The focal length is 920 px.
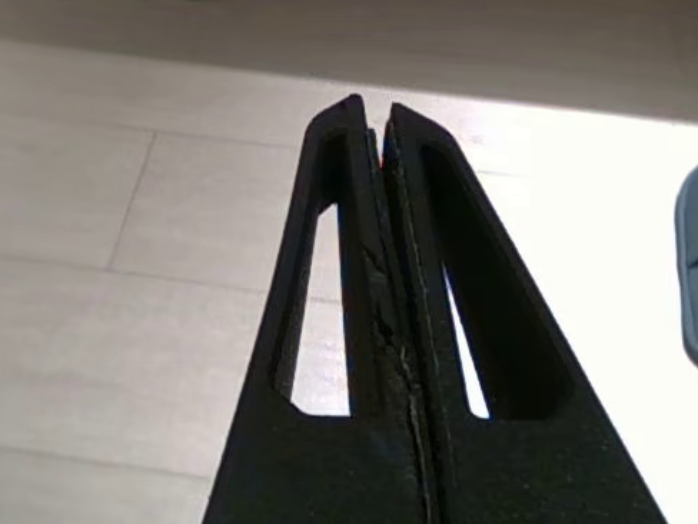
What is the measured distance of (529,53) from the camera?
113.7cm

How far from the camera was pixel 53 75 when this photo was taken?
3.428 ft

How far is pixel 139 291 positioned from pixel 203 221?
10.4cm

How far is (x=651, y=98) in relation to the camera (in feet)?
3.62

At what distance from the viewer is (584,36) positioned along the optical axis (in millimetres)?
1165

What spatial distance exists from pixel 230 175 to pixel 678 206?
47.8cm

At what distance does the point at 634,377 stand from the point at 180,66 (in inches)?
23.93

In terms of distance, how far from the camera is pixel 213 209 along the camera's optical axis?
0.95 meters

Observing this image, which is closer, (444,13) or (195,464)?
(195,464)

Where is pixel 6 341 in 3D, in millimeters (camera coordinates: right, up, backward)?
(-313, -71, -833)

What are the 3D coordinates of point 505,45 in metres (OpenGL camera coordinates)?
(0.195, 0.274, -1.142)

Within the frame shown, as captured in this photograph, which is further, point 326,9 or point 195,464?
point 326,9

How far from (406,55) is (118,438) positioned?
585 millimetres

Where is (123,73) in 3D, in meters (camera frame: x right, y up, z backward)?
(-0.268, 0.223, -1.058)

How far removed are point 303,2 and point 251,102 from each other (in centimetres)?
20.1

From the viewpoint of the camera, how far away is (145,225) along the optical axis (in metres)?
0.93

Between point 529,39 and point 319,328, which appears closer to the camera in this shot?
point 319,328

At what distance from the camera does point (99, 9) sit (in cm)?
112.5

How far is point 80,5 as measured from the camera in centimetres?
112.5

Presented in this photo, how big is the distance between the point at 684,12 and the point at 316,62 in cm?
50.6

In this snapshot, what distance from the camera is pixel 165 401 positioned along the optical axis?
81.3cm
